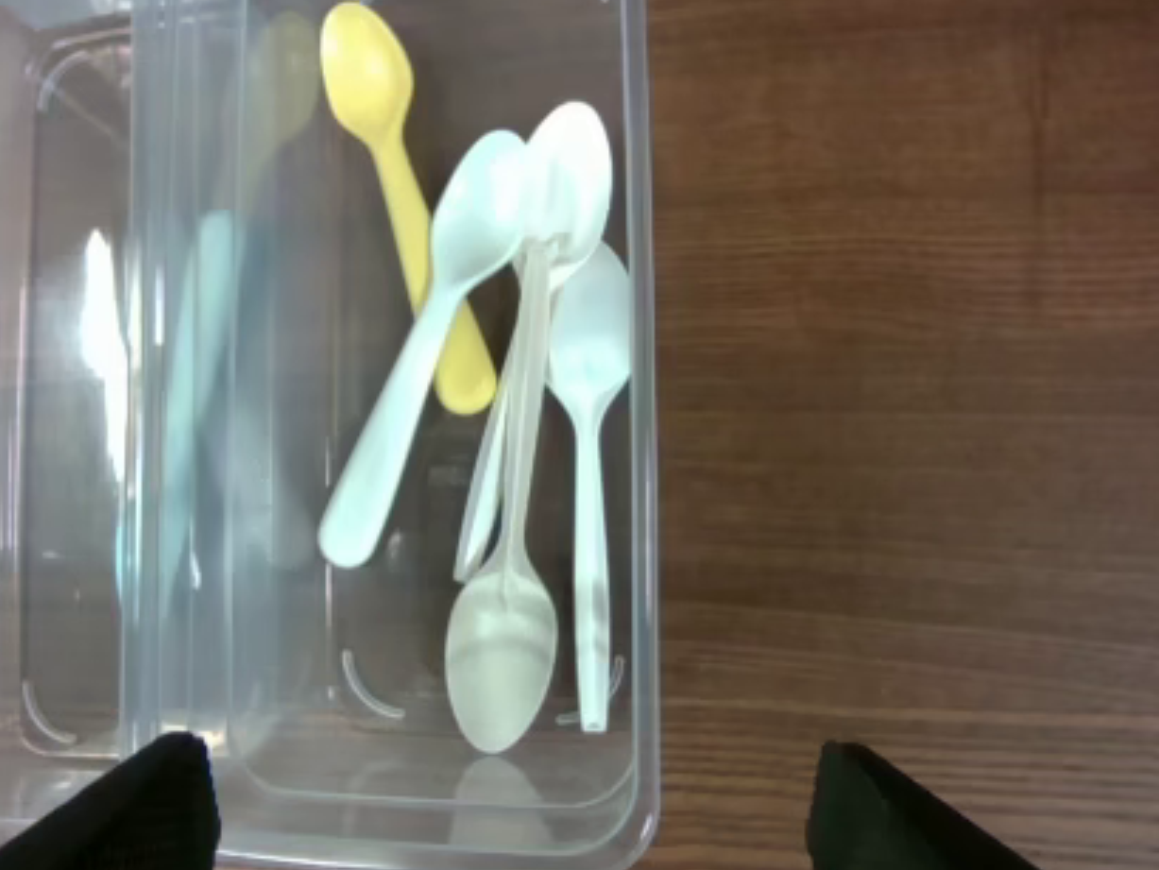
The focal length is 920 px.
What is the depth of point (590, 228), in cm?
31.1
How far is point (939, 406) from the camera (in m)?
0.30
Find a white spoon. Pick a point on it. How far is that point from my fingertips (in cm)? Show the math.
Where the fingertips would meet: pixel (507, 783), depth ≈ 9.5 cm
White spoon: pixel (483, 208), depth ≈ 31.1 cm
Forward = object depth − fingertip depth = 31.1 − 9.5 = 21.6 cm
Right of the fingertips ≈ -0.9 cm
Down from the fingertips ≈ -11.5 cm
Distance = √(forward² + right² + down²) = √(21.6² + (-0.9)² + (-11.5)²) = 24.5 cm
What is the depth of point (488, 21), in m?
0.34
